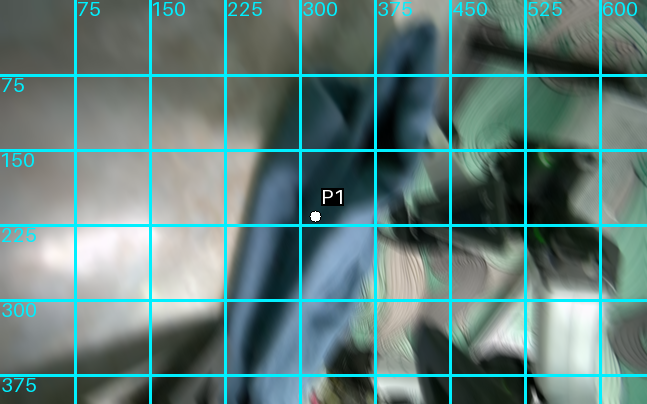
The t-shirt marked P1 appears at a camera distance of 8.4 centimeters.
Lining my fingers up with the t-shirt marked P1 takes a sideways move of 0.2 centimeters to the left.
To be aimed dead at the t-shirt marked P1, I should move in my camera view up.
